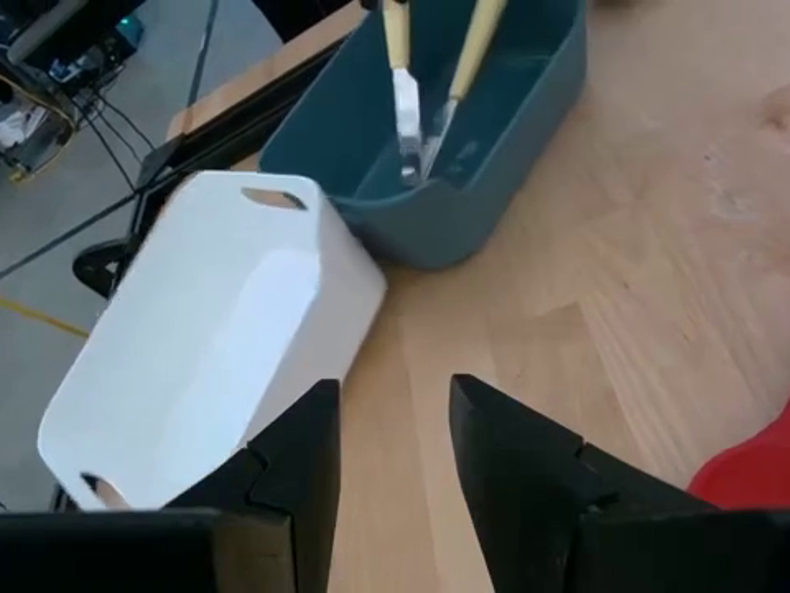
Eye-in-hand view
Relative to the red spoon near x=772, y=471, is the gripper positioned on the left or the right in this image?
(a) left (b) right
a
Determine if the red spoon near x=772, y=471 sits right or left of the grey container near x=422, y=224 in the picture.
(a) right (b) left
a
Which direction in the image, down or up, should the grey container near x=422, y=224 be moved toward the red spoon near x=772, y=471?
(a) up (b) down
b
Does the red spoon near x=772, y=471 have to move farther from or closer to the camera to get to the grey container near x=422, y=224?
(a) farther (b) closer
a
